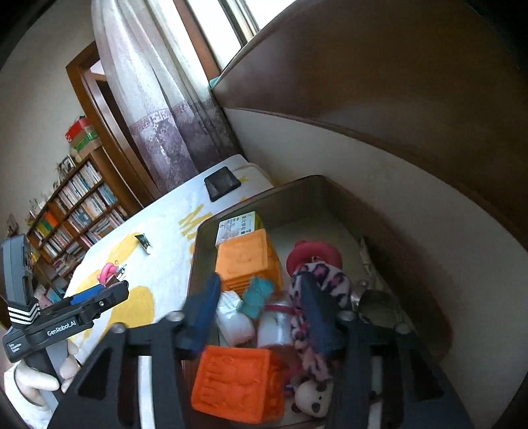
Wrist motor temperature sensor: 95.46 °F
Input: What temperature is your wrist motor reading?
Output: My wrist motor is reading 95.46 °F.
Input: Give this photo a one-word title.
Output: Clutter
Input: Guess how far the orange blocks located at (247,261) is from the lens. Measure in meters.
Output: 0.182
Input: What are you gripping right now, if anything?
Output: Nothing that I can see
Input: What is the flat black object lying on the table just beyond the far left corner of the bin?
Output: A dark phone-like device
